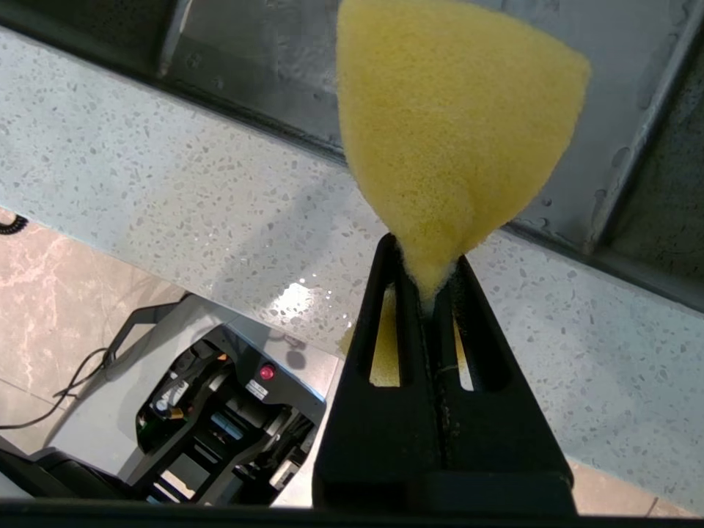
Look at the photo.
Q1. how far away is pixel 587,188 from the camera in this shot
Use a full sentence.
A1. Looking through the camera, pixel 587,188 is about 460 mm away.

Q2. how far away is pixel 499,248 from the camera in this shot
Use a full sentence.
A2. Looking through the camera, pixel 499,248 is about 255 mm away.

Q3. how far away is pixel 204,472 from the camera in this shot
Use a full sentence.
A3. Looking through the camera, pixel 204,472 is about 935 mm away.

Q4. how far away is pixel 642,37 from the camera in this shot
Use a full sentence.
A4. Looking through the camera, pixel 642,37 is about 444 mm away.

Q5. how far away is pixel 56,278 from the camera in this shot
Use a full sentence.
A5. Looking through the camera, pixel 56,278 is about 1326 mm away.

